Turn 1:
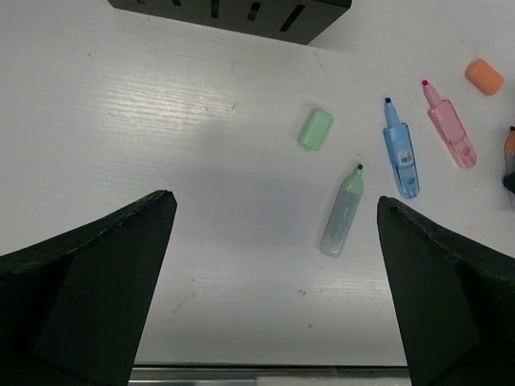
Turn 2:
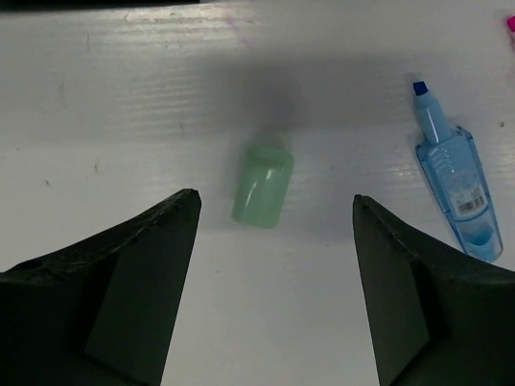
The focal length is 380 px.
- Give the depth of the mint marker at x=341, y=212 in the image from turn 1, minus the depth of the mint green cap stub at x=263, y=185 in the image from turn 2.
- 222 millimetres
